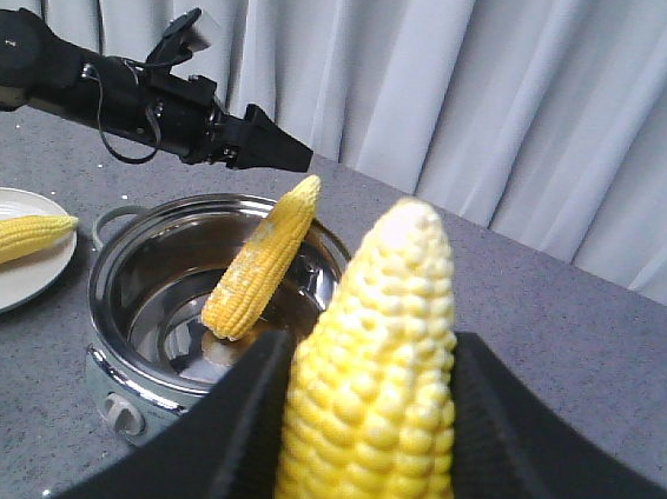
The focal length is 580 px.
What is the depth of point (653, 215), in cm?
76.7
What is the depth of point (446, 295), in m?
0.109
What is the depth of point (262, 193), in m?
0.826
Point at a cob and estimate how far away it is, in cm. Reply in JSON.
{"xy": [26, 235], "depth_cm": 63.6}
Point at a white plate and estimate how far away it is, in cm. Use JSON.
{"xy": [21, 278], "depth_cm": 63.9}
